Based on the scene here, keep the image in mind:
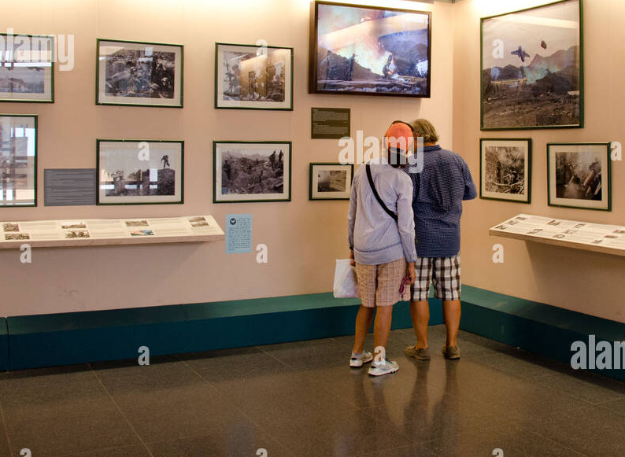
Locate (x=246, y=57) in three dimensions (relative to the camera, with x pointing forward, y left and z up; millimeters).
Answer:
(8121, 697, 1830)

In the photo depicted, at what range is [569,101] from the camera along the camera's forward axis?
7.42 meters

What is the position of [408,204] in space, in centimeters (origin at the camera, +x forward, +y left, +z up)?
(655, -83, 20)

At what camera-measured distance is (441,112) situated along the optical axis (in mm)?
9162

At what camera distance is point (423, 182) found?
699cm

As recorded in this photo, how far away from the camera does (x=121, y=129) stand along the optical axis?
25.2 ft

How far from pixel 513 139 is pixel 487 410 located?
3.50 metres

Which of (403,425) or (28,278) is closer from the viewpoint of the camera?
(403,425)

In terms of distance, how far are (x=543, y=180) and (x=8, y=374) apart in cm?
544

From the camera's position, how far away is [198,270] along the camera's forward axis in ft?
26.8

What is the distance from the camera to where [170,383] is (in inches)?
262

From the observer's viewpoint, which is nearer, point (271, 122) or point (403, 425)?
point (403, 425)

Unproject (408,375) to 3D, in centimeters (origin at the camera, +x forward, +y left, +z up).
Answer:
(671, -84, -129)

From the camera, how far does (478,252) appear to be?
8.93 meters

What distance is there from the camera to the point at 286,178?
27.6 feet

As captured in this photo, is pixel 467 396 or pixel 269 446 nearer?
pixel 269 446

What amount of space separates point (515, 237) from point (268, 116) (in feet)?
9.63

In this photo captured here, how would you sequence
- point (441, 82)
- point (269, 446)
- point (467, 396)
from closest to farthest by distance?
point (269, 446)
point (467, 396)
point (441, 82)

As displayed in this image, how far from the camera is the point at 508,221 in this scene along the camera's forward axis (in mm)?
7991

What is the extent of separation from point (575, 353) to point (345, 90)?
377 cm

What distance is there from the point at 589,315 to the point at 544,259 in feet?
2.61

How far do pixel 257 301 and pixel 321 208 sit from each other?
4.15 feet

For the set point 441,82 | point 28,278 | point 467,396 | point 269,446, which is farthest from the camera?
point 441,82
